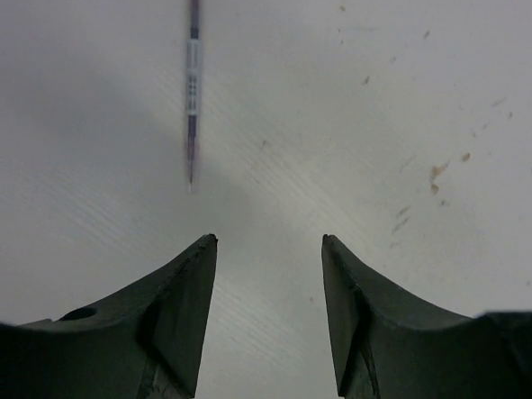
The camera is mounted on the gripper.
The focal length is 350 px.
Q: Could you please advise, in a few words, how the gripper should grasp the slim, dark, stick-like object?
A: Gently, across its narrow width.
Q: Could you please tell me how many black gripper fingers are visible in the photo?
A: There are two black gripper fingers.
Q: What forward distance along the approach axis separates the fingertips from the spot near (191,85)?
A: About 12.7 cm.
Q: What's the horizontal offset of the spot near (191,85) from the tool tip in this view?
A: Left 6.0 cm.
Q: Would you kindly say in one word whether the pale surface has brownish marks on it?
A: Yes
